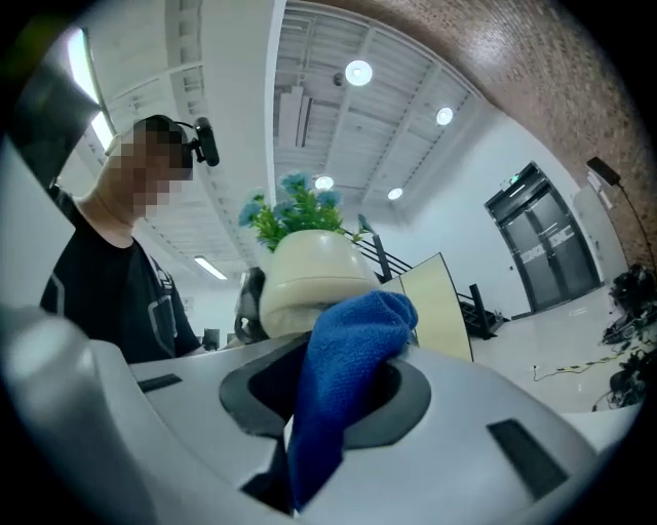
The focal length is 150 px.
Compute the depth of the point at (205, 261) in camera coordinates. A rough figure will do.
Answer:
approximately 2.4 m
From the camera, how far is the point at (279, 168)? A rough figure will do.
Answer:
approximately 4.6 m
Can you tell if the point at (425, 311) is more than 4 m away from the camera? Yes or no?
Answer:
no
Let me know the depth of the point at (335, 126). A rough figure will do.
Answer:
approximately 3.6 m
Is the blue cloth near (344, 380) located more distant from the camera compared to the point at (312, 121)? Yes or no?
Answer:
no
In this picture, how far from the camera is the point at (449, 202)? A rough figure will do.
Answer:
approximately 4.2 m
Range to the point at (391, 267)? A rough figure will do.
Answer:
approximately 4.1 m
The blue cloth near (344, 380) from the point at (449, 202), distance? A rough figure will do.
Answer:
approximately 6.0 m
